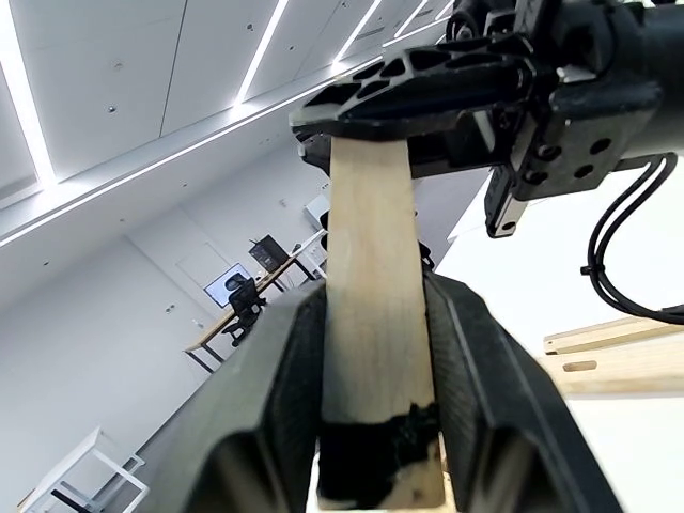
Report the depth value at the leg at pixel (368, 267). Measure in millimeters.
90 mm or so.

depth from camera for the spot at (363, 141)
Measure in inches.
I'd say 4.2 in.

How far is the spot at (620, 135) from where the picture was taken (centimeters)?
Close to 11.2 cm.

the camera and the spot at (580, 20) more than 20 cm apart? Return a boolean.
false

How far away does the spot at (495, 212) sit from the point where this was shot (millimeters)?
Close to 147 mm.

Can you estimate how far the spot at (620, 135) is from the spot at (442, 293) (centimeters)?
roughly 9.7 cm

